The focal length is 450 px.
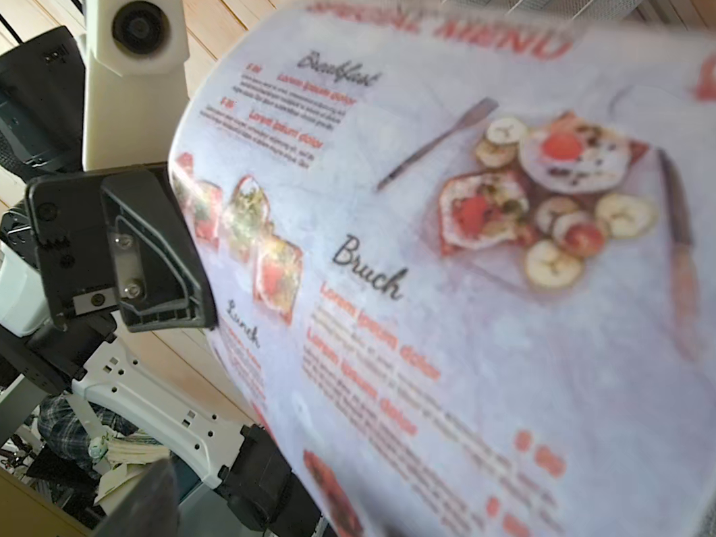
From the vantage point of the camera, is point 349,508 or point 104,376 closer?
point 349,508

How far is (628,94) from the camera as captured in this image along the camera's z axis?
2.52 inches

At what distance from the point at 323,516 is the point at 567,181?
57 mm

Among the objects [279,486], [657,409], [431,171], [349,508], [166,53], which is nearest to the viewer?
[657,409]

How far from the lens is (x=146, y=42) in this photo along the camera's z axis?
15.5 centimetres

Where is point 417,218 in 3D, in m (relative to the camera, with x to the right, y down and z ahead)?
(0.009, -0.008, 0.073)

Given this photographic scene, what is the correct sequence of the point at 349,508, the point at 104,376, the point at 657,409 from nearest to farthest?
1. the point at 657,409
2. the point at 349,508
3. the point at 104,376

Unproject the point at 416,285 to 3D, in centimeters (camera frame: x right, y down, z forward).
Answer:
(0.9, 0.2, 7.1)

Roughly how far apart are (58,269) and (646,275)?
0.199 metres

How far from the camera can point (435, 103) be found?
7.8cm

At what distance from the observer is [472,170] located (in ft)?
0.231

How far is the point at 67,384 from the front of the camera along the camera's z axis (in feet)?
1.547

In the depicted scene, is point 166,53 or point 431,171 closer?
point 431,171

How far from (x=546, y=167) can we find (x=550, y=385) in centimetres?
2.8

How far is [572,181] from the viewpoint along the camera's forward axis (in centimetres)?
6.3

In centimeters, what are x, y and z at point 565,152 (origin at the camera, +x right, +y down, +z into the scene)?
(2.9, -1.6, 6.5)

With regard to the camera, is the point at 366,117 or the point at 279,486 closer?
the point at 366,117

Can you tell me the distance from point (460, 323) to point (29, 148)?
23.4cm

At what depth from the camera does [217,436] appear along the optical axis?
1.676ft

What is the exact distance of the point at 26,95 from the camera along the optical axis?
0.661 ft

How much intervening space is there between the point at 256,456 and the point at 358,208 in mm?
496

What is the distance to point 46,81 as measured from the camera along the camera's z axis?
0.667 ft

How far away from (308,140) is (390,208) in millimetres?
25
